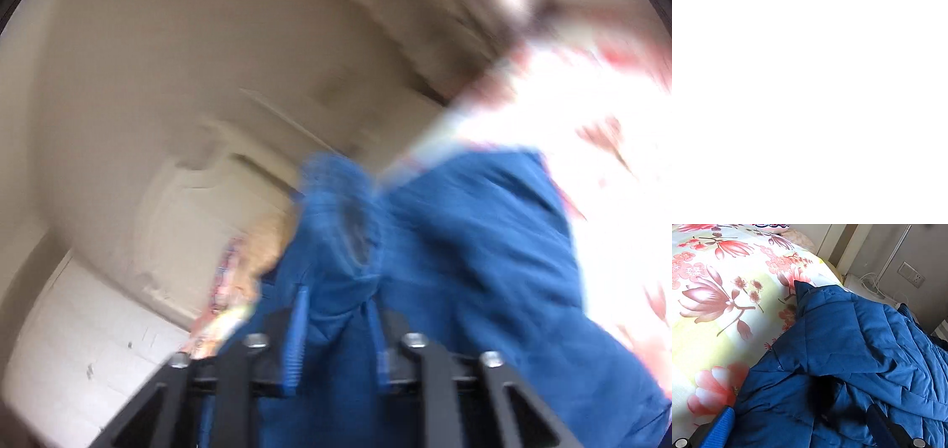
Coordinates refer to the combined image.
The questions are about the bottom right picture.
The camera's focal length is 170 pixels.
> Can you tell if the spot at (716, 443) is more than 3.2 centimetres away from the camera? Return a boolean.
true
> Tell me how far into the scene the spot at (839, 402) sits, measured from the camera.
11.7 centimetres
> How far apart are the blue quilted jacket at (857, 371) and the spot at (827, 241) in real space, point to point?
101.4 centimetres
